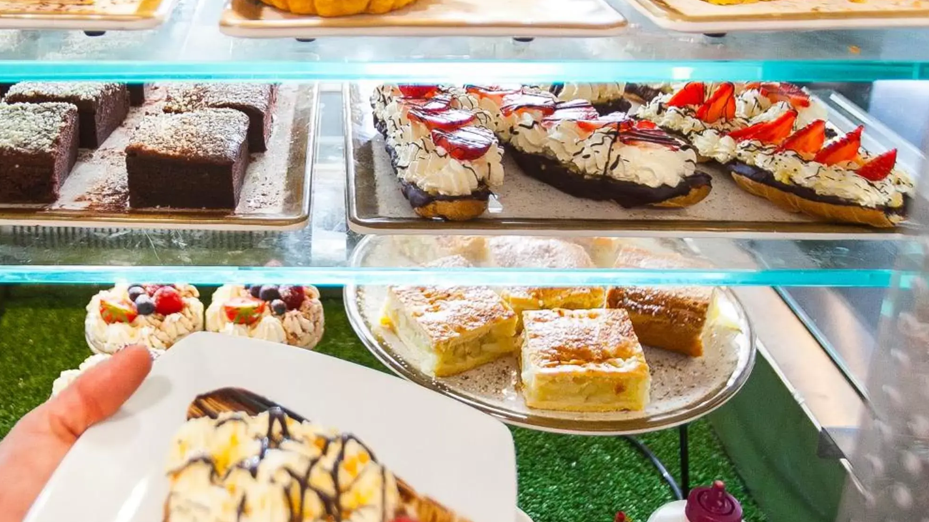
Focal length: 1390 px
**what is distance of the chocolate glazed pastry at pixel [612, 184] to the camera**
38.9 inches

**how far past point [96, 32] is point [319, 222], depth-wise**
5.3 inches

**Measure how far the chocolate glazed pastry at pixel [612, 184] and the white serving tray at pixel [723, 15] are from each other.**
6.4 inches

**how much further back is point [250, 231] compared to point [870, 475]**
9.4 inches

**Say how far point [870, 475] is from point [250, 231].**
17.2 inches

